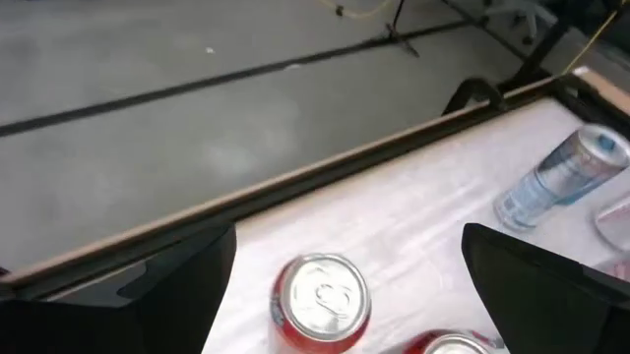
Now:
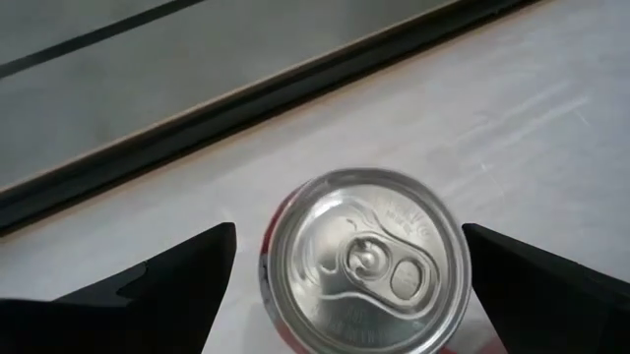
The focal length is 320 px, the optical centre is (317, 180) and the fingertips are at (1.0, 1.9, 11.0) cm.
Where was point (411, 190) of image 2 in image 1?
[347, 264]
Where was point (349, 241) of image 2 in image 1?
[317, 285]
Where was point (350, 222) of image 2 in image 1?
[318, 277]
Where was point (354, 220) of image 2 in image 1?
[320, 276]
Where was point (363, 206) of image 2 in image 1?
[324, 270]
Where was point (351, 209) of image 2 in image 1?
[319, 271]
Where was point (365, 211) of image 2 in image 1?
[324, 273]
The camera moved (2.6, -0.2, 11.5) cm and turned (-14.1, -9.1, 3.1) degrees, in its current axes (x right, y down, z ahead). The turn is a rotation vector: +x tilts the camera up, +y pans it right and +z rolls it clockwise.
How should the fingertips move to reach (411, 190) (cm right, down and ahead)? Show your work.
Same point in image 1: (347, 264)
Lens distortion: small, but the shift is too small to rely on once the turn is undone
Depth ≈ 9.2 cm
Right of the camera = (x - centre x) * depth / focal length = (411 - 317) * 9.2 / 320 = 2.7 cm
Down from the camera = (y - centre y) * depth / focal length = (190 - 180) * 9.2 / 320 = 0.3 cm
From the fingertips = (right, down, depth) - fingertips = (2.7, 0.3, 9.2) - (1.0, 1.9, 11.0) = (1.7, -1.6, -1.8) cm
Between the fingers? no
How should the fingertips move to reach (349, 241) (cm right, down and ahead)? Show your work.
Same point in image 1: (317, 285)
Lens distortion: small, but the shift is too small to rely on once the turn is undone
Depth ≈ 8.9 cm
Right of the camera = (x - centre x) * depth / focal length = (349 - 317) * 8.9 / 320 = 0.9 cm
Down from the camera = (y - centre y) * depth / focal length = (241 - 180) * 8.9 / 320 = 1.7 cm
From the fingertips = (right, down, depth) - fingertips = (0.9, 1.7, 8.9) - (1.0, 1.9, 11.0) = (-0.1, -0.2, -2.1) cm
Between the fingers? yes
